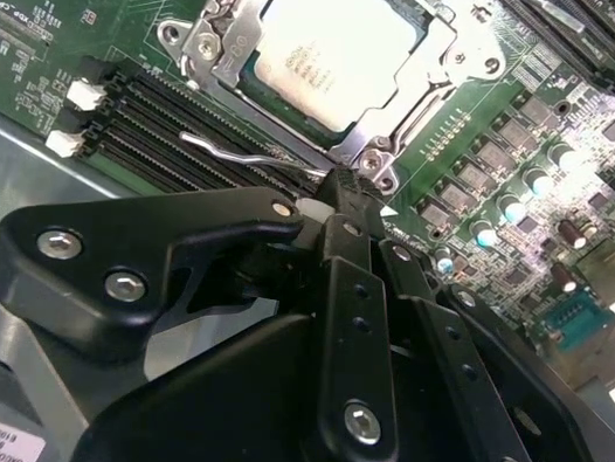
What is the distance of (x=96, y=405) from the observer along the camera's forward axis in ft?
0.209

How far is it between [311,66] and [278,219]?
68 millimetres

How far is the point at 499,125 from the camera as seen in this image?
163 millimetres

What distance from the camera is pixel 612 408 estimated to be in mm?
179

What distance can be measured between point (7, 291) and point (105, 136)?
0.117m

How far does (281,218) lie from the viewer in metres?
0.108

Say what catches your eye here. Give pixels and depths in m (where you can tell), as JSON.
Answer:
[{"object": "cpu cover", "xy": [428, 42], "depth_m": 0.147}, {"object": "thin bent wire locking lever", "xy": [241, 158]}]

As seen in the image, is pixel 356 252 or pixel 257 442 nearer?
pixel 257 442

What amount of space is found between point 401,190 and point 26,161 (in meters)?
0.142

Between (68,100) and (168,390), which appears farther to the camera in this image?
(68,100)

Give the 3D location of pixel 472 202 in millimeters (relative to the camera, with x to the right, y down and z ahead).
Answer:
(66, -11, 183)

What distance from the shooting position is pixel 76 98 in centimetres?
15.0

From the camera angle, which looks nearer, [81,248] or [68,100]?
[81,248]

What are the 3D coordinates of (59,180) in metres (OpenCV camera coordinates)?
(-0.094, -0.019, 0.175)

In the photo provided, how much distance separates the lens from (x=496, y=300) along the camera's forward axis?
0.686 feet

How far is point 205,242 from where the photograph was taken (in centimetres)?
9.1

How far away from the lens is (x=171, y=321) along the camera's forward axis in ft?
0.301

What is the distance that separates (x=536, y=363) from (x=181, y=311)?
7.8cm
